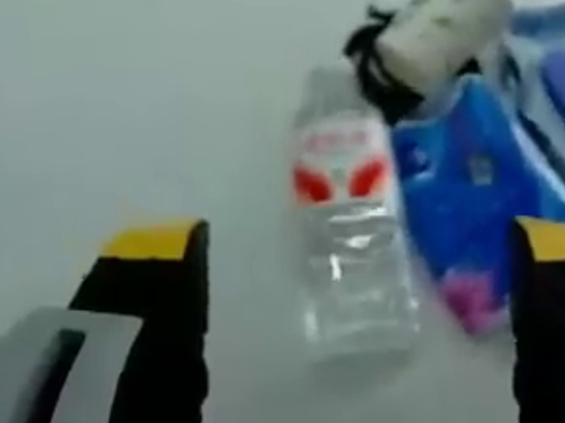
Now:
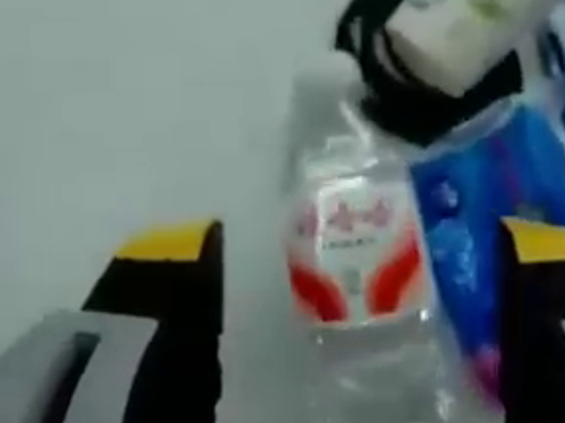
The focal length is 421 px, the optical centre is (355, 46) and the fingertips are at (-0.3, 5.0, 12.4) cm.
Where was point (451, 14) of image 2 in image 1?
[418, 27]
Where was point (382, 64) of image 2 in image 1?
[374, 76]
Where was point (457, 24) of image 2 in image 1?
[422, 33]
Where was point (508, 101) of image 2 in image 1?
[458, 81]
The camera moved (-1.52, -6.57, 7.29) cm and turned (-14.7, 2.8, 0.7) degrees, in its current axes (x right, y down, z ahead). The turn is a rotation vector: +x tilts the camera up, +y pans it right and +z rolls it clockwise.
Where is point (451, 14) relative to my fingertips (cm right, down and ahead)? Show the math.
Same point in image 1: (418, 27)
Lens distortion: small
Corrected for the turn = (418, 27) rotated by (14.7, -2.8, -0.7) degrees = (398, -85)
Parallax in y = -85 - 14 = -99 px
Pixels from centre = -85 - 46 = -131 px
Depth = (focal length * move down - pixels from centre * move ahead) / parallax = (421 * (-6.57) - (-131) * 7.29) / (-99) = (-2765.97 - (-954.99)) / (-99) = -1810.98 / (-99) = 18.3 cm
Right of the camera = (x - centre x) * depth / focal length = (451 - 355) * 18.3 / 421 = 4.2 cm
Down from the camera = (y - centre y) * depth / focal length = (14 - 46) * 18.3 / 421 = -1.4 cm
From the fingertips = (right, down, depth) - fingertips = (4.2, -1.4, 18.3) - (-0.3, 5.0, 12.4) = (4.5, -6.4, 5.9) cm
Would closing now pinch that exact spot? no
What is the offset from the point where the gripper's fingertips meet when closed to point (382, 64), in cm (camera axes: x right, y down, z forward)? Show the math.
Same point in image 1: (374, 76)
Lens distortion: small
Corrected for the turn = (374, 76) rotated by (14.7, -2.8, -0.7) degrees = (353, -33)
Parallax in y = -33 - 64 = -97 px
Pixels from centre = -33 - 46 = -79 px
Depth = (focal length * move down - pixels from centre * move ahead) / parallax = (421 * (-6.57) - (-79) * 7.29) / (-97) = (-2765.97 - (-575.91)) / (-97) = -2190.06 / (-97) = 22.6 cm
Right of the camera = (x - centre x) * depth / focal length = (382 - 355) * 22.6 / 421 = 1.4 cm
Down from the camera = (y - centre y) * depth / focal length = (64 - 46) * 22.6 / 421 = 1.0 cm
From the fingertips = (right, down, depth) - fingertips = (1.4, 1.0, 22.6) - (-0.3, 5.0, 12.4) = (1.7, -4.0, 10.2) cm
Would closing now pinch that exact spot? no
